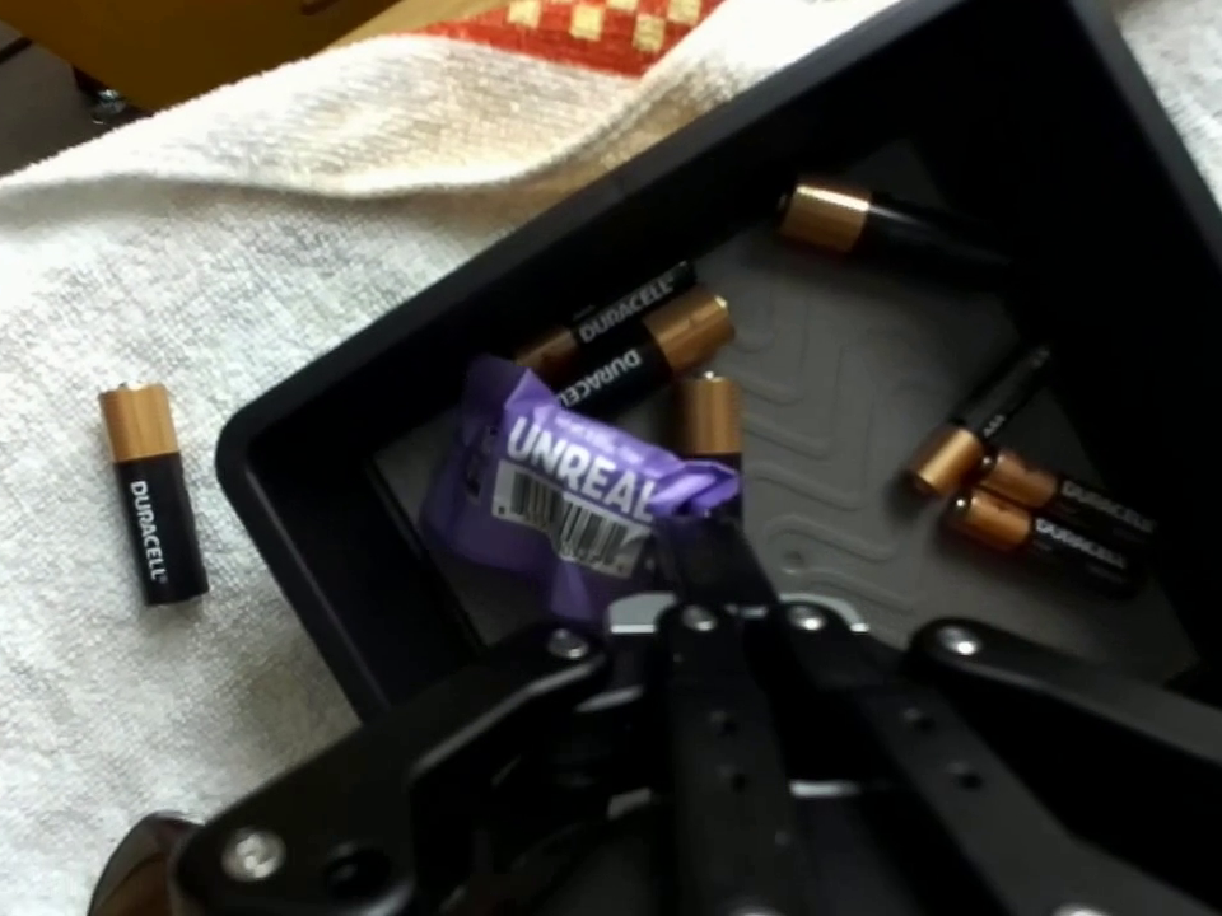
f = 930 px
Q: Taking the battery at [138, 415] as the fixed target, in which direction, right or left, must the purple packet at [550, 491] travel within the frame?
A) left B) right
A: A)
Q: Imagine sliding the black box at [992, 80] to where the purple packet at [550, 491] is: how far left/right, up/down and forward/back does it go, by the camera's axes?
A) 8.2 centimeters to the right, 7.6 centimeters down, 0.2 centimeters forward B) 8.2 centimeters to the left, 7.6 centimeters up, 0.2 centimeters forward C) 8.2 centimeters to the left, 7.6 centimeters down, 0.2 centimeters forward D) 8.2 centimeters to the right, 7.6 centimeters up, 0.2 centimeters forward
A: C)
Q: can you tell me if the black box at [992, 80] is down or up from the battery at [138, 415] in the picture?
A) up B) down
A: A)
